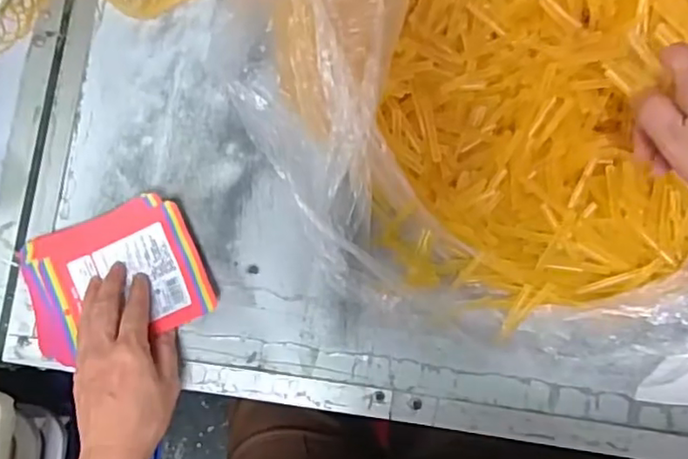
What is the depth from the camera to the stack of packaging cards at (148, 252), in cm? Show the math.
Edge pixels: (33, 313), (199, 246)
True span across the view ~ 16.1 cm
Apparent span = sqrt((199 - 33)**2 + (313 - 246)**2) = 179 px
Focal length ~ 610 px
Depth = focal length * true span / apparent span = 610 * 16.1 / 179 = 54.9 cm
